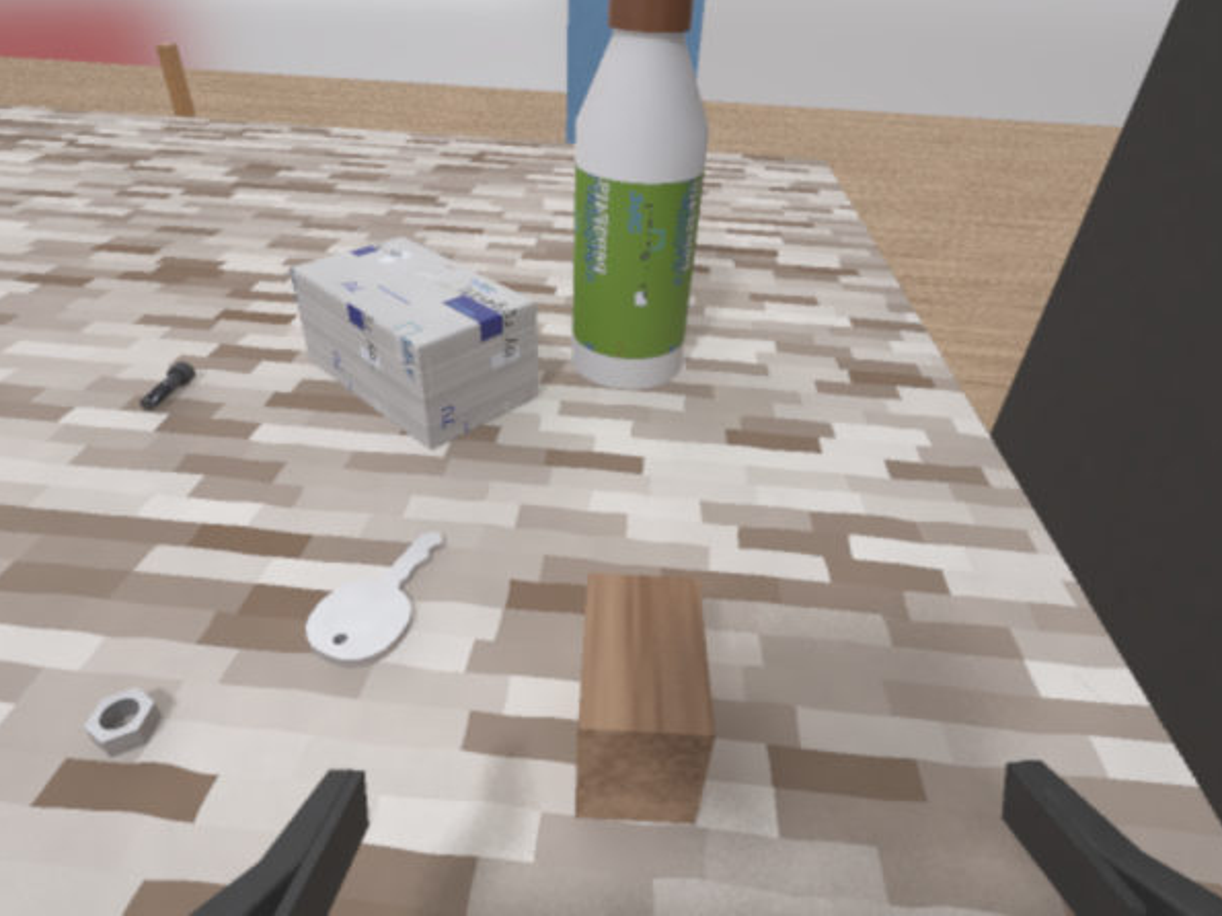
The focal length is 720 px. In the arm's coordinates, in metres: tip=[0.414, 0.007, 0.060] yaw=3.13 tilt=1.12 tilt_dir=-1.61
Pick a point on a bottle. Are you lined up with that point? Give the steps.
Bottle: pixel (637, 192)
Going straight down, the gripper lands: below the picture
Offset right in the picture ≈ 0.000 m
Offset up in the picture ≈ 0.209 m
Picture right, in the arm's axes = (cos(yaw), sin(yaw)) = (cos(3.13), sin(3.13)) = (-1.000, 0.012)
Picture up, in the arm's axes = (-sin(yaw), cos(yaw)) = (-0.012, -1.000)
Move = offset right · picture right + offset up · picture up = 0.000 · (-1.000, 0.012) + 0.209 · (-0.012, -1.000) = (-0.003, -0.209) m
New position = tip + move = (0.414, 0.007) + (-0.003, -0.209) = (0.411, -0.202) m
Length of the move = √((-0.003)² + (-0.209)²) = 0.209 m
Lined up (within 0.02 m)? 0.209 ≥ 0.02, so no
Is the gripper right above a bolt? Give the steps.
Bolt: pixel (169, 387)
Going straight down, the gripper lands: below the picture
Offset right in the picture ≈ -0.186 m
Offset up in the picture ≈ 0.189 m
Picture right, in the arm's axes = (cos(yaw), sin(yaw)) = (cos(3.13), sin(3.13)) = (-1.000, 0.012)
Picture up, in the arm's axes = (-sin(yaw), cos(yaw)) = (-0.012, -1.000)
Move = offset right · picture right + offset up · picture up = -0.186 · (-1.000, 0.012) + 0.189 · (-0.012, -1.000) = (0.184, -0.191) m
New position = tip + move = (0.414, 0.007) + (0.184, -0.191) = (0.598, -0.184) m
Length of the move = √(0.184² + (-0.191)²) = 0.265 m
Lined up (within 0.02 m)? 0.265 ≥ 0.02, so no
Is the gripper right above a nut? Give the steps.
Nut: pixel (118, 711)
Going straight down, the gripper lands: below the picture
Offset right in the picture ≈ -0.131 m
Offset up in the picture ≈ 0.046 m
Picture right, in the arm's axes = (cos(yaw), sin(yaw)) = (cos(3.13), sin(3.13)) = (-1.000, 0.012)
Picture up, in the arm's axes = (-sin(yaw), cos(yaw)) = (-0.012, -1.000)
Move = offset right · picture right + offset up · picture up = -0.131 · (-1.000, 0.012) + 0.046 · (-0.012, -1.000) = (0.130, -0.048) m
New position = tip + move = (0.414, 0.007) + (0.130, -0.048) = (0.544, -0.041) m
Length of the move = √(0.130² + (-0.048)²) = 0.139 m
Lined up (within 0.02 m)? 0.139 ≥ 0.02, so no
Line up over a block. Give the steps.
Block: pixel (643, 701)
Going straight down, the gripper lands: below the picture
Offset right in the picture ≈ -0.002 m
Offset up in the picture ≈ 0.032 m
Picture right, in the arm's axes = (cos(yaw), sin(yaw)) = (cos(3.13), sin(3.13)) = (-1.000, 0.012)
Picture up, in the arm's axes = (-sin(yaw), cos(yaw)) = (-0.012, -1.000)
Move = offset right · picture right + offset up · picture up = -0.002 · (-1.000, 0.012) + 0.032 · (-0.012, -1.000) = (0.002, -0.032) m
New position = tip + move = (0.414, 0.007) + (0.002, -0.032) = (0.416, -0.025) m
Length of the move = √(0.002² + (-0.032)²) = 0.032 m
Lined up before the move (within 0.02 m)? 0.032 ≥ 0.02, so no
